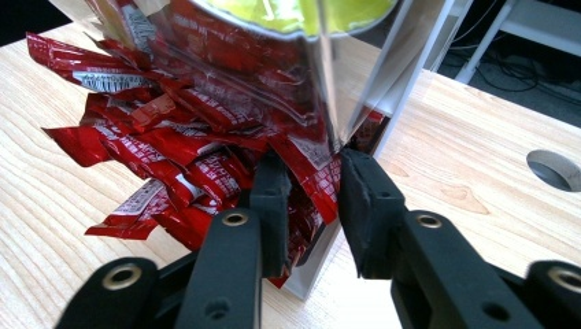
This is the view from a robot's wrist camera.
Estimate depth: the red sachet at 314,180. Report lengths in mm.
~85 millimeters
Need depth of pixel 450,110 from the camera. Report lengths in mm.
~315 millimeters
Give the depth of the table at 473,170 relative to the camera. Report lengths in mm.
~262 millimeters
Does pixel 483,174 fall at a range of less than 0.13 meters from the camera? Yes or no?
No
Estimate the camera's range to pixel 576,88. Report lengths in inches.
~61.2 inches
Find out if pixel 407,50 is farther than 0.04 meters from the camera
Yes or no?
Yes
